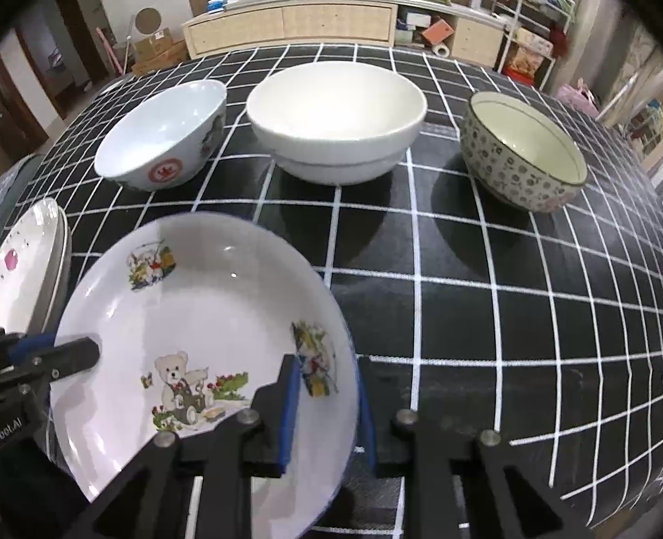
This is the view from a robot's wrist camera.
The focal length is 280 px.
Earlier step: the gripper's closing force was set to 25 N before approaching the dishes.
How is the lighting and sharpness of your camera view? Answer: The scene is brightly lit and mostly sharp, with wide-angle distortion.
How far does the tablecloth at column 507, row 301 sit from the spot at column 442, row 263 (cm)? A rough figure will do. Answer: 5 cm
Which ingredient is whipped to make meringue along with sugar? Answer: Egg whites
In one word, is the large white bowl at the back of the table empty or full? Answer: Empty
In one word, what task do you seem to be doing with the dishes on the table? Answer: Sorting
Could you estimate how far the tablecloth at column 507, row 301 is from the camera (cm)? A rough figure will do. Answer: 15 cm
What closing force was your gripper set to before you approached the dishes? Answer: 25 N
